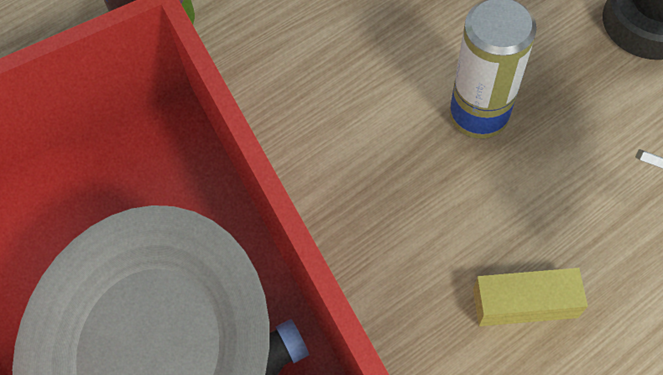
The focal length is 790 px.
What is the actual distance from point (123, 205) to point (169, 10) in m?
0.173

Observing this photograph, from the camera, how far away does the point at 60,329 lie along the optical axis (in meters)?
0.562

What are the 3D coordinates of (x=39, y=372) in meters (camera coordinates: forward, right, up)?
(0.553, -0.203, -0.129)

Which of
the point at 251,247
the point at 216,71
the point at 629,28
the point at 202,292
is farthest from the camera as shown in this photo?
the point at 629,28

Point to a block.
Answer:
(529, 297)

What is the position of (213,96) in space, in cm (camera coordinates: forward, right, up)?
(58.8, -8.8, 6.8)

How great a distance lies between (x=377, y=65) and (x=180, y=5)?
19.9 cm

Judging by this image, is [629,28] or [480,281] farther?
[629,28]

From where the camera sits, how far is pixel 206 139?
707mm

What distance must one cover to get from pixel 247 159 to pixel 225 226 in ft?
0.400

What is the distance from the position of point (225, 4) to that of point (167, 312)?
0.353 meters

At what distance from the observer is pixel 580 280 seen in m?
0.608

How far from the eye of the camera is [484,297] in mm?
605

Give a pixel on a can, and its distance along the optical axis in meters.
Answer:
(491, 65), 0.596 meters

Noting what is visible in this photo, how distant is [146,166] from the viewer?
698mm

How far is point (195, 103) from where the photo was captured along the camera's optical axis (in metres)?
0.724

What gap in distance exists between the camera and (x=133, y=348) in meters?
0.543

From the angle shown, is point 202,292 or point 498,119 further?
point 498,119

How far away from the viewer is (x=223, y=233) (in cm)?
53.1
